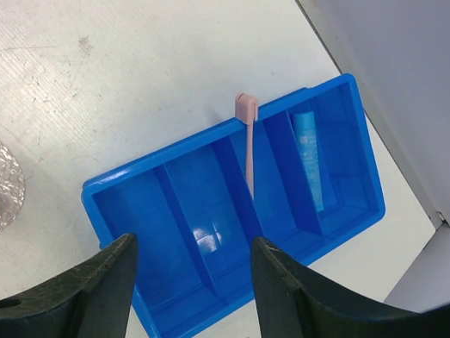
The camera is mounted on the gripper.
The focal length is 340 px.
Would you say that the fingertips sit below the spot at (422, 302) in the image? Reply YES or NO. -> NO.
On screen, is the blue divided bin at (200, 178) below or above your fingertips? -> Above.
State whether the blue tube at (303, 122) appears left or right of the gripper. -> Right.
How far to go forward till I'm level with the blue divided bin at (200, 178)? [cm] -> 22.3 cm.
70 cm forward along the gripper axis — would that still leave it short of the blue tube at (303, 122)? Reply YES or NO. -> NO.
